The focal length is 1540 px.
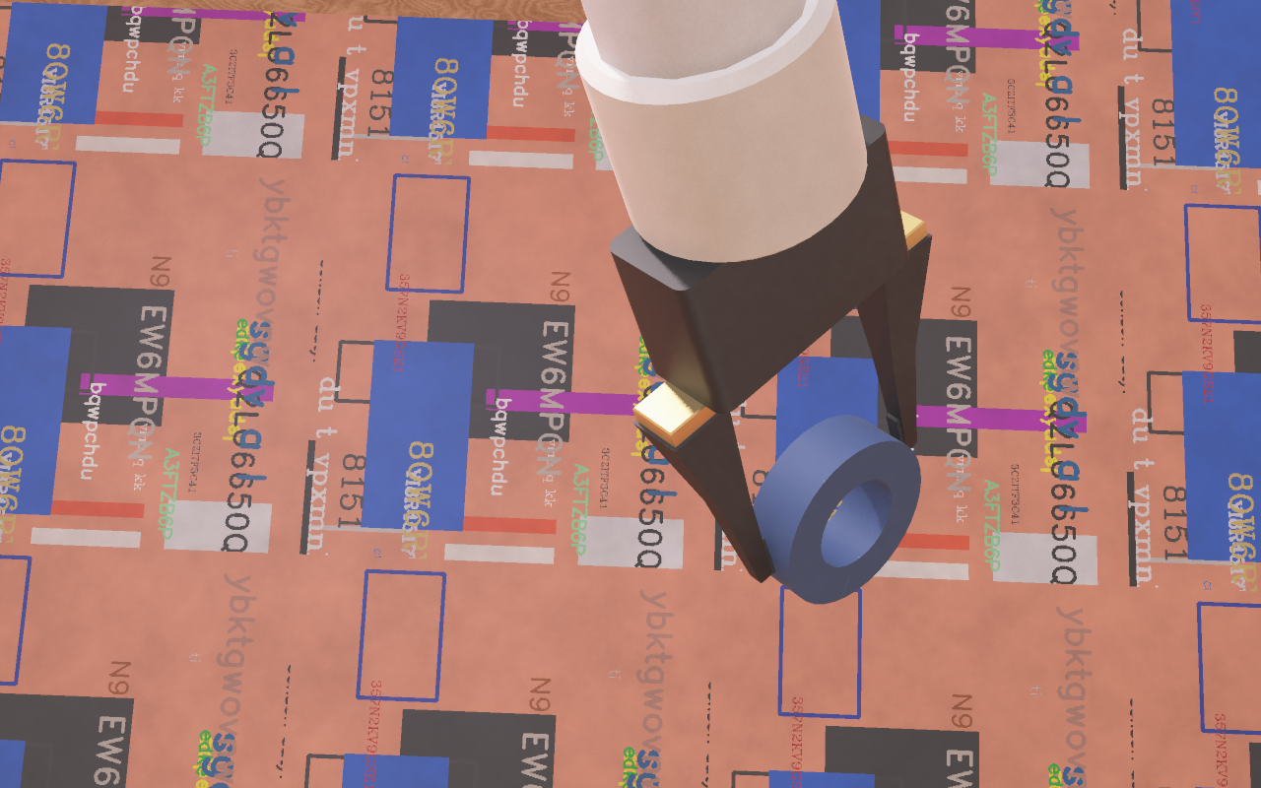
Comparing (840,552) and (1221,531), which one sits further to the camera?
(1221,531)

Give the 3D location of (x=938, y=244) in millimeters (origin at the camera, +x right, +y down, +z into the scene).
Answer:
(283, -137, 1419)

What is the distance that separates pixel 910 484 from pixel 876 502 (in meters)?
0.013

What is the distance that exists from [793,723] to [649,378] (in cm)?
32.9

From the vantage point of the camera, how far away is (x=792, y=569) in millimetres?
483

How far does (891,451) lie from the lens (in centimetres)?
48.9

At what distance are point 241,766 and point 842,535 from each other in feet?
3.113

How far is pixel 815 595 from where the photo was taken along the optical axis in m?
0.498

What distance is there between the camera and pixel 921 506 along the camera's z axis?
137.2cm

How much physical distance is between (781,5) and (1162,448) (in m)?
1.134

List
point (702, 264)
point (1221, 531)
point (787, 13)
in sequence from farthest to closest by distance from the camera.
point (1221, 531) > point (702, 264) > point (787, 13)

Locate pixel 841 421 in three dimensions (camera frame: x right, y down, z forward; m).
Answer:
(0.067, 0.009, 0.492)

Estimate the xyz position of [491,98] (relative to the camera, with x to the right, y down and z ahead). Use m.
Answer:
(-0.131, -0.278, 1.445)

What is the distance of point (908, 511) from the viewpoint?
1.680 ft

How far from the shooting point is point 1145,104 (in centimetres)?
144.6

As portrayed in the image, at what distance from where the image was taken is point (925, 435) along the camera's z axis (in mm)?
1384

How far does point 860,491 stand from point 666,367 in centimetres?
11.7

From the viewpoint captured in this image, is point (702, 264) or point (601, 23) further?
point (702, 264)

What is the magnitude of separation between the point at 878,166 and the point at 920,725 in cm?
100.5

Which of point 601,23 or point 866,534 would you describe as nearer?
point 601,23

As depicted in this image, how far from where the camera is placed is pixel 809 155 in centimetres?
36.7

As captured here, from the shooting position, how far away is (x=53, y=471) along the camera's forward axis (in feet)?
4.513

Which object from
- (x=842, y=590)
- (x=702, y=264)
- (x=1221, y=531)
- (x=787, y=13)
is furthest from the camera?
(x=1221, y=531)
